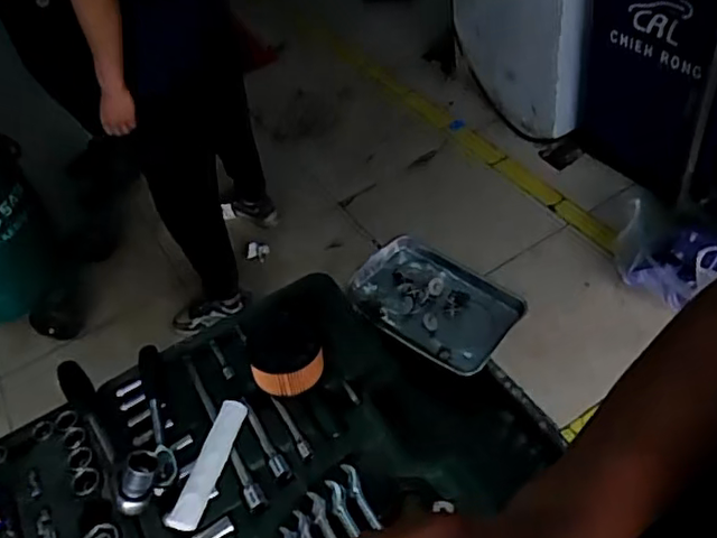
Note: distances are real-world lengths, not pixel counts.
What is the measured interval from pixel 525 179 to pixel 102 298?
147.5cm

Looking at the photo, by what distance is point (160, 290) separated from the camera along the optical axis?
2.248 meters

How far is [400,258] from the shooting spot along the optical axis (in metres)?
0.965

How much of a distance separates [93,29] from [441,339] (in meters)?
0.985

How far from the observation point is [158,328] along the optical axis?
85.50 inches

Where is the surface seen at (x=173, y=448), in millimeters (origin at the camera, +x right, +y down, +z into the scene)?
(-219, 213, 805)

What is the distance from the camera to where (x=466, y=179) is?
2499 mm

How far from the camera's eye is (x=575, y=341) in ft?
5.780

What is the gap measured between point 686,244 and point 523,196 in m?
0.686

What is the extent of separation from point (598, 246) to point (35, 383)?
168.9 centimetres

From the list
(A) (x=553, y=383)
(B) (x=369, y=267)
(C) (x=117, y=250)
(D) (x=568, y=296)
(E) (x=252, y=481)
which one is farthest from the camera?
(C) (x=117, y=250)

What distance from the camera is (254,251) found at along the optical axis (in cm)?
226.3

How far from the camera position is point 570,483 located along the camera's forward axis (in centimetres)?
37.0

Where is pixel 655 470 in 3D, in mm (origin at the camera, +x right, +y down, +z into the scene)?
(175, 118, 386)

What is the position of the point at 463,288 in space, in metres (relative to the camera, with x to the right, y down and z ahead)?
(0.146, 0.027, 0.915)

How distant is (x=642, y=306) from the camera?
1.787 metres

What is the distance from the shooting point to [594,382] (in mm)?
1670

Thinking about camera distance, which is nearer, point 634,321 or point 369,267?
point 369,267

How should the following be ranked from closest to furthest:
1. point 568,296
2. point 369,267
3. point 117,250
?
point 369,267 → point 568,296 → point 117,250

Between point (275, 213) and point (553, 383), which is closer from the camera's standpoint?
point (553, 383)

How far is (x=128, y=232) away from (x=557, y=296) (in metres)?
1.455

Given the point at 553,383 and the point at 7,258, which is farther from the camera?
the point at 7,258

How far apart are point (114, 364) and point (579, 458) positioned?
1923 mm
